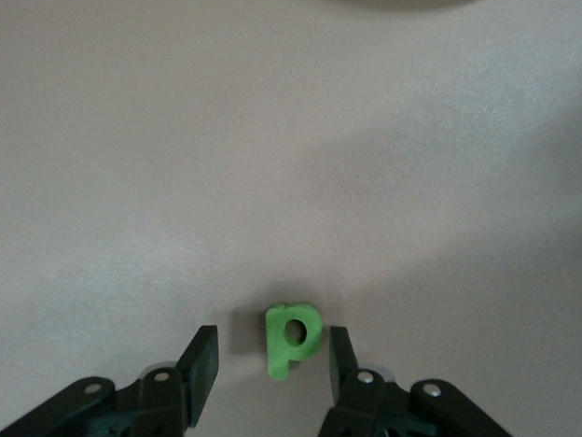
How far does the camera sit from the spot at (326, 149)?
161 mm from the camera.
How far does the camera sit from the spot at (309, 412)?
164 mm from the camera.
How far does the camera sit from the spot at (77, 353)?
172 mm from the camera.
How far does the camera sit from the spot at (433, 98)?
157 mm from the camera.
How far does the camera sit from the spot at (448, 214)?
157 mm from the camera.
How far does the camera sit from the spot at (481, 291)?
157 mm from the camera.
